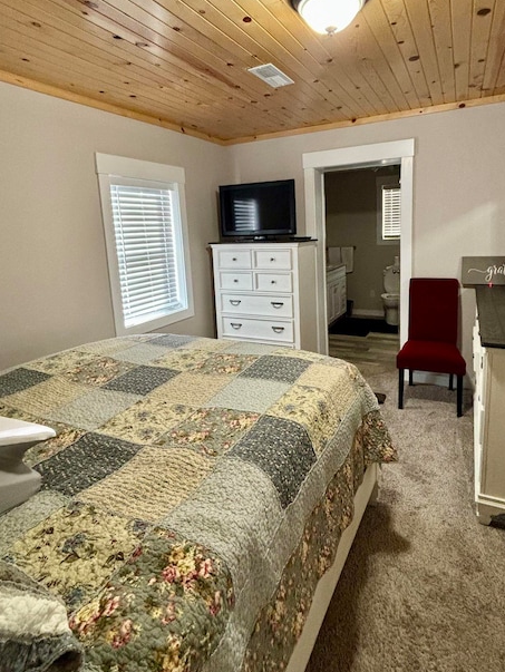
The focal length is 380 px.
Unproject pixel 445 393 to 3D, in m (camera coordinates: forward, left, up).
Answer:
(3.20, -1.65, -0.46)

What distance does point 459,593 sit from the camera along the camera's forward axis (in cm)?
158

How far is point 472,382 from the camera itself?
3.15 metres

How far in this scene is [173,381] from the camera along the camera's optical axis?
5.73 ft

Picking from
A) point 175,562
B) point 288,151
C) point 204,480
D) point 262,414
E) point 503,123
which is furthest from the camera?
point 288,151

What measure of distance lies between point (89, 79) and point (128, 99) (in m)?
0.39

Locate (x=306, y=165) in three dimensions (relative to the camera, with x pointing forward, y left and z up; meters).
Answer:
(3.35, -0.51, 1.63)

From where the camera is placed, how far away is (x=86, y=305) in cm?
265

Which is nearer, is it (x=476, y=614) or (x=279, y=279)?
(x=476, y=614)

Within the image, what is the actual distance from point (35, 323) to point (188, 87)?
1.75 metres

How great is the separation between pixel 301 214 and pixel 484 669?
10.4 ft

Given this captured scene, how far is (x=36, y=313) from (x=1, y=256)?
1.25ft

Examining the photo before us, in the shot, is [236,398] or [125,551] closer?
[125,551]

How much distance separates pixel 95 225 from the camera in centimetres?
261

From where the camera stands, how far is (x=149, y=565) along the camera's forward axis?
831mm

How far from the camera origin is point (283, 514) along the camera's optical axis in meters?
1.10

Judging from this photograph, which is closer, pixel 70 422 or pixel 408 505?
pixel 70 422

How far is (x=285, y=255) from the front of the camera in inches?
123

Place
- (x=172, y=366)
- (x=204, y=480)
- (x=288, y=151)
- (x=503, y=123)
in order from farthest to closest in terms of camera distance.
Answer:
(x=288, y=151)
(x=503, y=123)
(x=172, y=366)
(x=204, y=480)

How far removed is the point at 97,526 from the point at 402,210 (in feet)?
10.1

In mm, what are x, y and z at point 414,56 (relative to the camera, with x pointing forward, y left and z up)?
(1880, -908, 1577)

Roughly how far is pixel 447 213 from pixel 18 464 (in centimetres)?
319

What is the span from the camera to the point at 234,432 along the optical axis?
128 centimetres
